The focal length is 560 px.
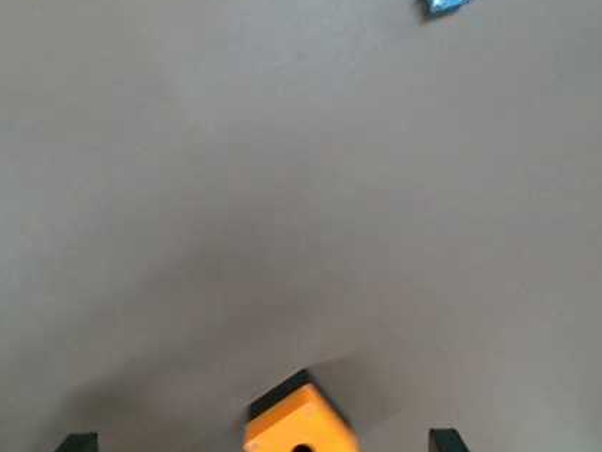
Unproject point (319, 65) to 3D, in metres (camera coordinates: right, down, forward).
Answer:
(0.016, -0.132, 0.465)

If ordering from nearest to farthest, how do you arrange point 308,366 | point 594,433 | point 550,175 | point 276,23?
point 276,23
point 550,175
point 308,366
point 594,433

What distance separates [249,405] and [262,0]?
36.7cm

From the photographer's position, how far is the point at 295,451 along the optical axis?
49.5 centimetres

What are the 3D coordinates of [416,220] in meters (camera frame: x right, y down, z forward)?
(0.104, -0.005, 0.502)

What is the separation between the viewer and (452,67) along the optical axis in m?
0.470

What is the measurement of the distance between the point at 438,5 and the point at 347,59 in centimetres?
8.2

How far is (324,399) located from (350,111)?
0.858 ft

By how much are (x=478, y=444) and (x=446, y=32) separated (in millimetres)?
401

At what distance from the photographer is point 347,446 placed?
0.486 metres

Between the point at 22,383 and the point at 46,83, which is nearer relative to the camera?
the point at 46,83

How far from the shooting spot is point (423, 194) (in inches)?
19.55

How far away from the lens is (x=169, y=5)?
0.448 metres

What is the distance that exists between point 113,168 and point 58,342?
0.576 feet

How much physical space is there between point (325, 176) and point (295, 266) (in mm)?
86

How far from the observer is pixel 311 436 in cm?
48.2

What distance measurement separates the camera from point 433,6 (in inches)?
17.08

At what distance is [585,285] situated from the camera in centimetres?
52.6

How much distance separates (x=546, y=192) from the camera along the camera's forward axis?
50.1cm

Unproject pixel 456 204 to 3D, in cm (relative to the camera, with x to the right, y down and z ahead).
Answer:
(13.9, -1.9, 50.0)

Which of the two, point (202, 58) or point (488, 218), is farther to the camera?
point (488, 218)

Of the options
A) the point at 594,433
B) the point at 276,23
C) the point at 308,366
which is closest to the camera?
the point at 276,23

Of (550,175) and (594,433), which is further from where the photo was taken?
(594,433)
